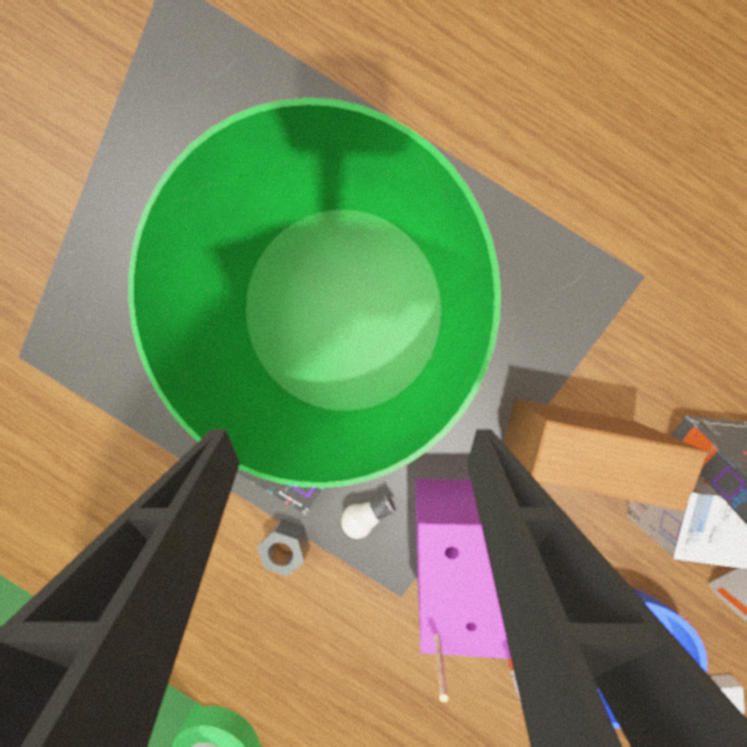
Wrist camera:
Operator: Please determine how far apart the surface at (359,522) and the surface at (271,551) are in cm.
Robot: About 10 cm
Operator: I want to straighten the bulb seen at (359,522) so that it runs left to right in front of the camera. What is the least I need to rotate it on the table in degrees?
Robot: About 33°
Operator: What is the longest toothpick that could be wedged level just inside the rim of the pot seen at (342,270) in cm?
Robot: About 19 cm
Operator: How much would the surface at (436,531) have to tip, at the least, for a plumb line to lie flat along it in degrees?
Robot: About 88°
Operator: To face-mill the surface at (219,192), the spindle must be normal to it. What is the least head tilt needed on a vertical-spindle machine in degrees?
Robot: About 84°
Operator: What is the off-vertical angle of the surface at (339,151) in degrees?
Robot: About 7°
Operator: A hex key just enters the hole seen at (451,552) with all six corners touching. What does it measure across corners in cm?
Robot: About 1 cm
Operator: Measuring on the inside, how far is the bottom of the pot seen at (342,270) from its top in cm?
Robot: About 10 cm
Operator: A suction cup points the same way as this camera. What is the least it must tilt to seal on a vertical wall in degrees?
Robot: About 80°
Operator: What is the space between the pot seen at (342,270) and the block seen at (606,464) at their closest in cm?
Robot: About 6 cm
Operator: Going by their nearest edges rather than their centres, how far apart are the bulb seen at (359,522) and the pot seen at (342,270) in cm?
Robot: About 7 cm
